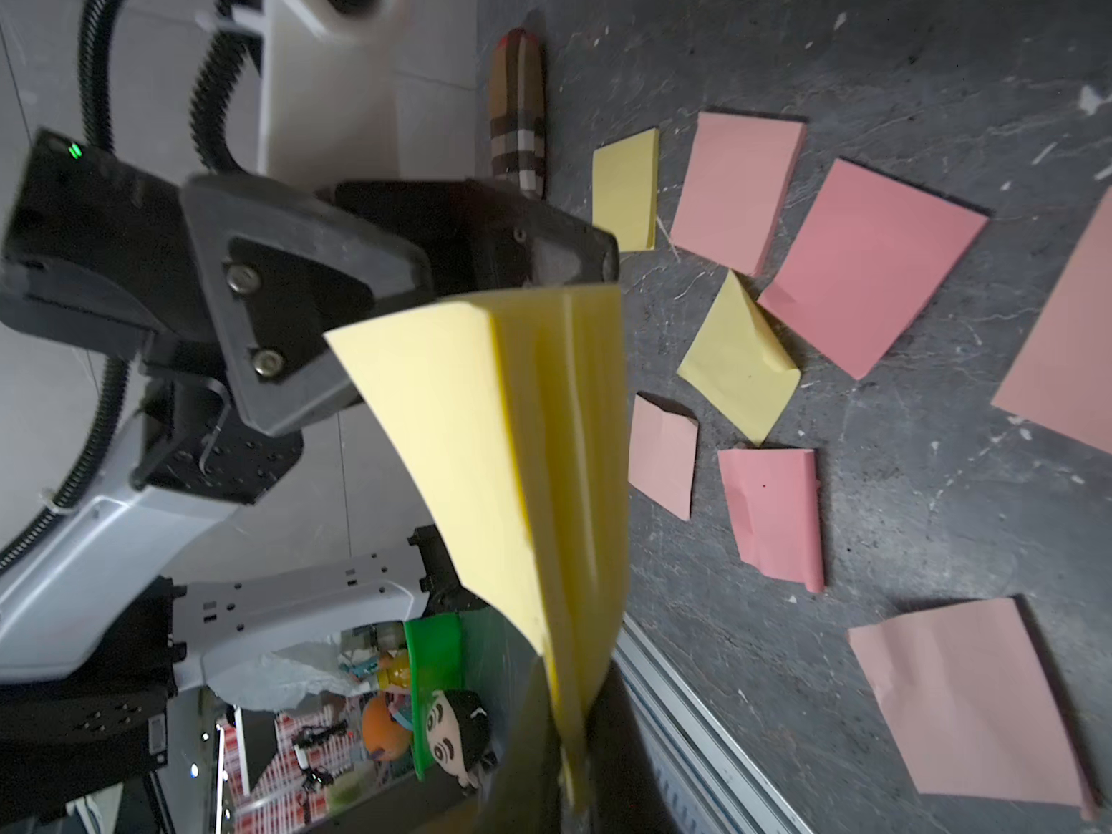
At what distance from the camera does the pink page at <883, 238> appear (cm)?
23
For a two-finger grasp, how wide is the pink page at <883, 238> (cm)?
7
